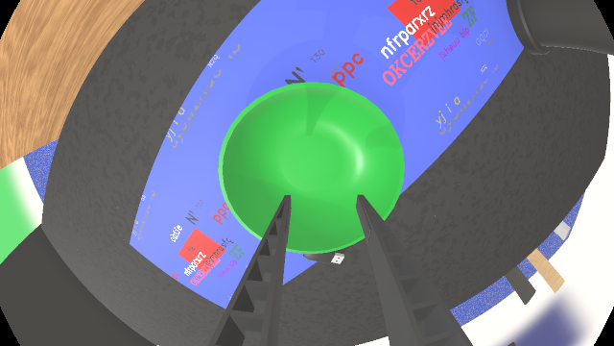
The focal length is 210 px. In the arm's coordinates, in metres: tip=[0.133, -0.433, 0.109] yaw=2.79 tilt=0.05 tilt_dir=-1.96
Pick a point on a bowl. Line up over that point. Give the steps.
Bowl: at (311, 163)
Where the gripper would land: (320, 173)
Error right in the picture ≈ -0.007 m
Error up in the picture ≈ 0.008 m
Picture right, in the arm's axes = (cos(yaw), sin(yaw)) = (cos(2.79), sin(2.79)) = (-0.939, 0.344)
Picture up, in the arm's axes = (-sin(yaw), cos(yaw)) = (-0.344, -0.939)
Move = error right × picture right + error up × picture up = -0.007 × (-0.939, 0.344) + 0.008 × (-0.344, -0.939) = (0.004, -0.010) m
Target = tip + move = (0.133, -0.433) + (0.004, -0.010) = (0.137, -0.443) m
Length of the move = √(0.004² + (-0.010)²) = 0.011 m
Lined up to begin with (within 0.02 m)? 0.011 < 0.02, so yes
